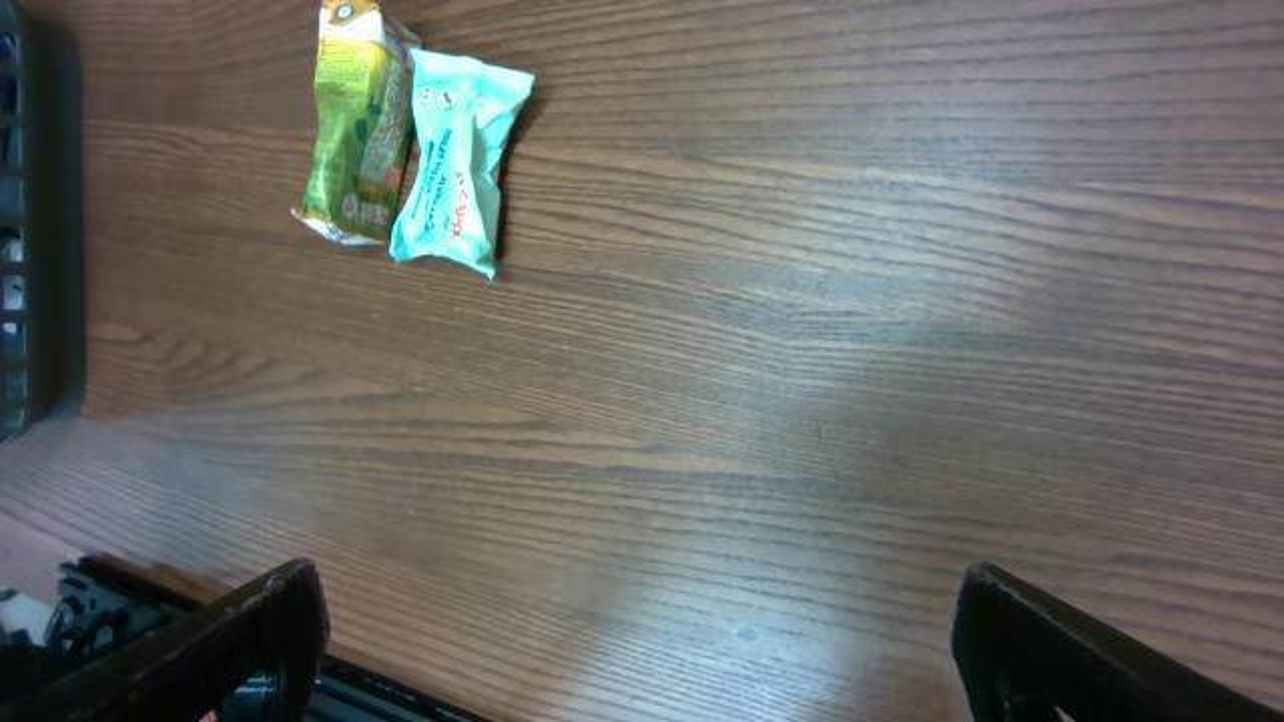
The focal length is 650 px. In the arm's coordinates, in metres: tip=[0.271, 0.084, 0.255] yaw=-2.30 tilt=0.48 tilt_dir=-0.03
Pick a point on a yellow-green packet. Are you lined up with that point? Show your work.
Yellow-green packet: at (368, 41)
Where the gripper would land: (797, 393)
Gap right in the image ≈ -0.233 m
Gap up in the image ≈ 0.194 m
Image right, in the arm's axes = (cos(yaw), sin(yaw)) = (cos(-2.30), sin(-2.30)) = (-0.666, -0.746)
Image up, in the arm's axes = (-sin(yaw), cos(yaw)) = (0.746, -0.666)
Move = gap right × image right + gap up × image up = -0.233 × (-0.666, -0.746) + 0.194 × (0.746, -0.666) = (0.300, 0.045) m
New position = tip + move = (0.271, 0.084) + (0.300, 0.045) = (0.571, 0.129) m
Length of the move = √(0.300² + 0.045²) = 0.303 m
Lined up (within 0.02 m)? 0.303 ≥ 0.02, so no
